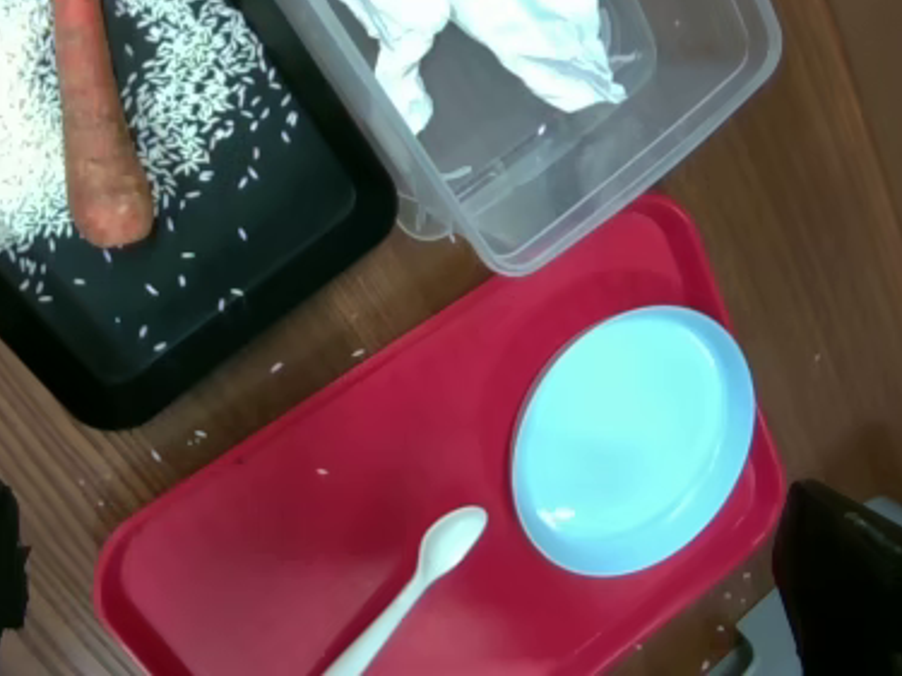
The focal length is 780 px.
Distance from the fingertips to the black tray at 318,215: 327 millimetres.
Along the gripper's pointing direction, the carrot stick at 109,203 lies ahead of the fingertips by 245 millimetres.
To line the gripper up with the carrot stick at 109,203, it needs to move 130 millimetres left.
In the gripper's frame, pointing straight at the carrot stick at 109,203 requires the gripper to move down.
